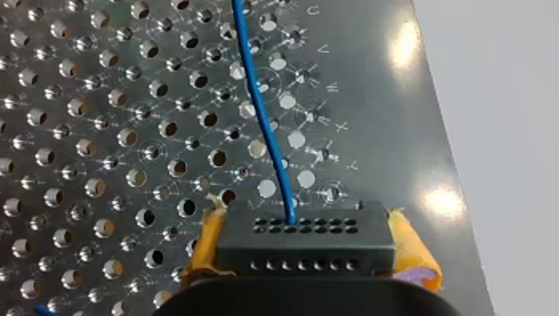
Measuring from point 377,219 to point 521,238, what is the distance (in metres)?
0.15

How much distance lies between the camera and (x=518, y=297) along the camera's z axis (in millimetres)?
235

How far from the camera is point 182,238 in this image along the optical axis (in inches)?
9.16

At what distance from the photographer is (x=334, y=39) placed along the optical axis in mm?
239

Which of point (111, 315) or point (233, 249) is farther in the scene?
point (111, 315)

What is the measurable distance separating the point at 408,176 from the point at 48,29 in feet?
0.62

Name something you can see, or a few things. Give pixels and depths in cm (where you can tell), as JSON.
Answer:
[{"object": "black connector", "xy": [304, 237], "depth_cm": 11.2}, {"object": "blue cable", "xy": [256, 94]}]

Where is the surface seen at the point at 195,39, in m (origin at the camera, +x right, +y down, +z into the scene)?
(-0.042, -0.060, 0.243)

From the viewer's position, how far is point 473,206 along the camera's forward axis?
237 millimetres

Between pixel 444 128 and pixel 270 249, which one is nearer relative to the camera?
pixel 270 249

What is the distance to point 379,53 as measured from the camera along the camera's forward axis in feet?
0.78

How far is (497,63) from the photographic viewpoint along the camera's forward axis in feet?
0.79

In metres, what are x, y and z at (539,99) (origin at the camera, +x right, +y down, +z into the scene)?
(0.131, -0.030, 0.240)

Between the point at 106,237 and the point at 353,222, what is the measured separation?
15.6 cm

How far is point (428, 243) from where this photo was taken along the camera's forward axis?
23.0 centimetres

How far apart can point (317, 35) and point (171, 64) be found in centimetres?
7.3

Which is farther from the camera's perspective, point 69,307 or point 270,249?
point 69,307

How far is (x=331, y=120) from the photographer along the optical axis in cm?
23.6
